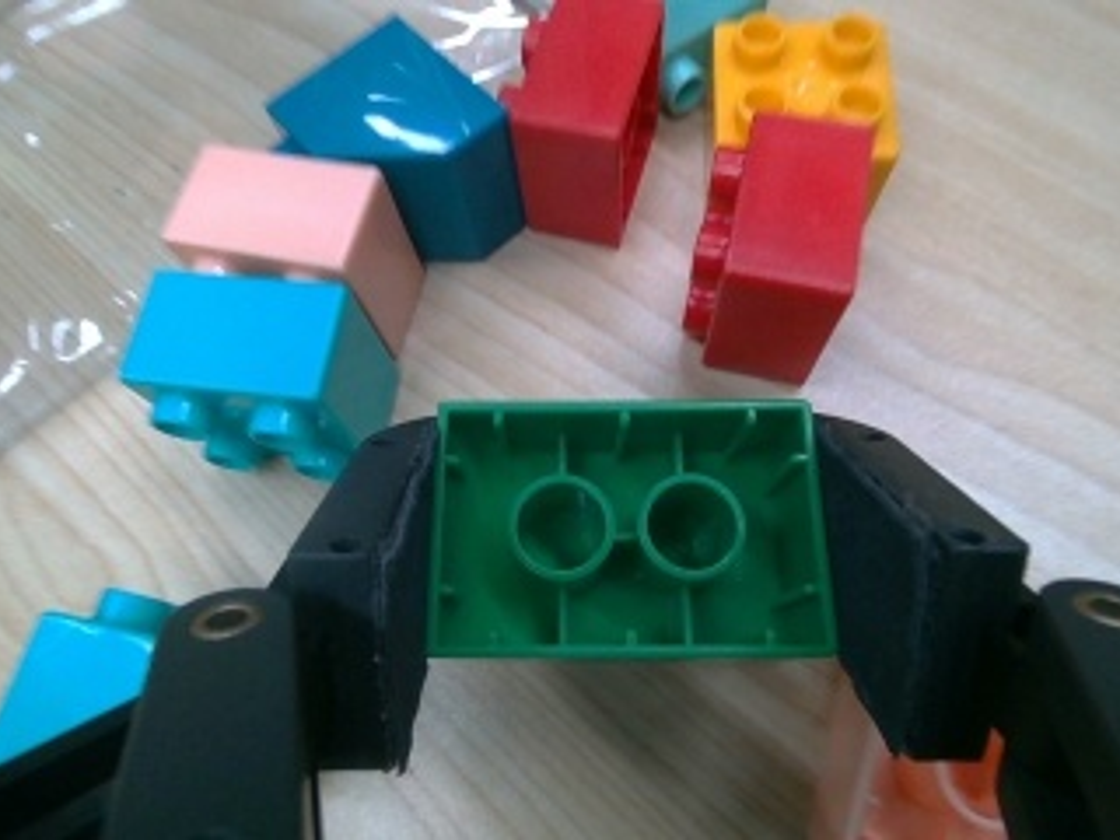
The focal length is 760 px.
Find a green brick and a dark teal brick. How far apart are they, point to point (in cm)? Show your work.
Green brick: pixel (624, 533), depth: about 8.1 cm
Dark teal brick: pixel (404, 141), depth: about 12.3 cm
Gap across the image: about 6.5 cm
Depth gap = 12.3 - 8.1 = 4.2 cm
Straight-line distance = sqrt(gap across the image^2 + depth gap^2) = sqrt(6.5^2 + 4.2^2) = 7.7 cm
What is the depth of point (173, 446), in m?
0.14
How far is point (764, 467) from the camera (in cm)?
8.7
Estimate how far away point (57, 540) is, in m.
0.14
